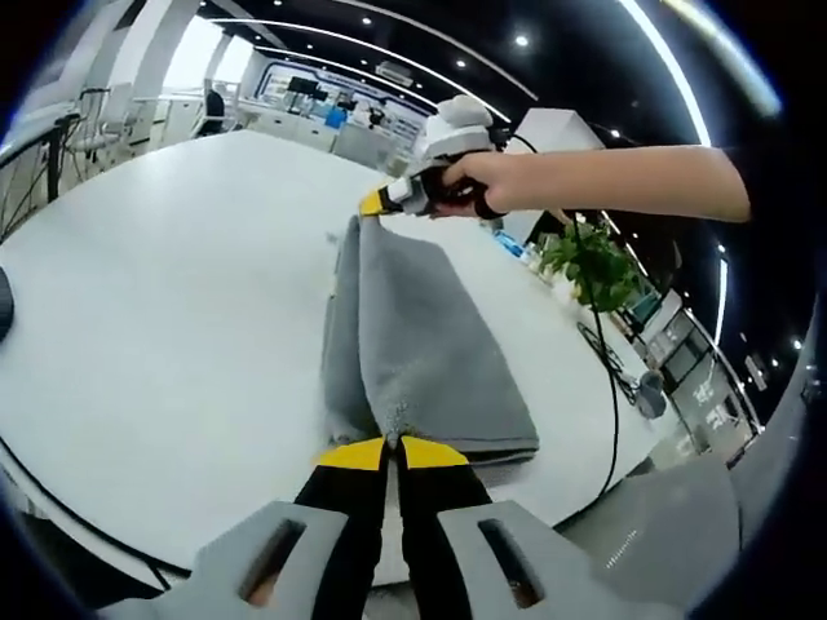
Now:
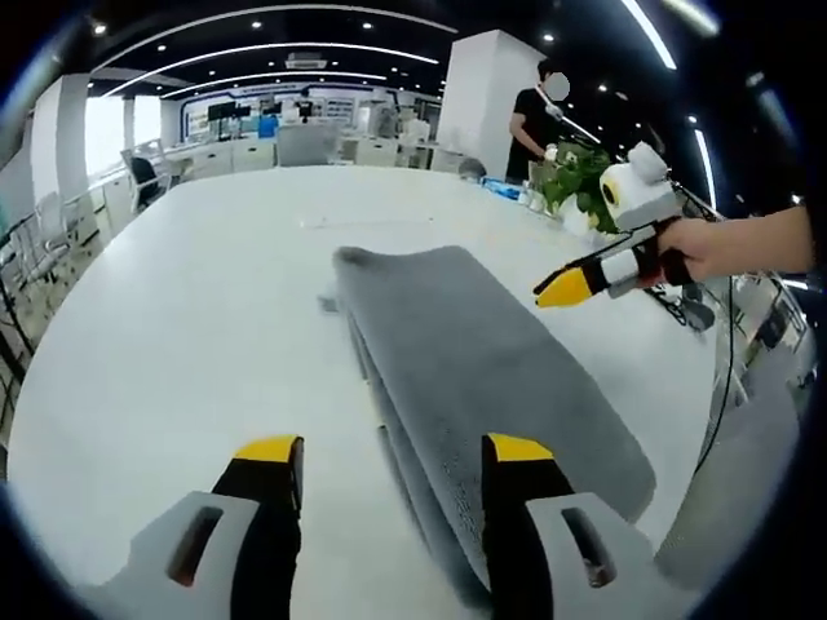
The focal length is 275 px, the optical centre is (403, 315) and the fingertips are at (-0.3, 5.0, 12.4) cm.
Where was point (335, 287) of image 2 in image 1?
[341, 248]
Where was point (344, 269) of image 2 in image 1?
[353, 232]
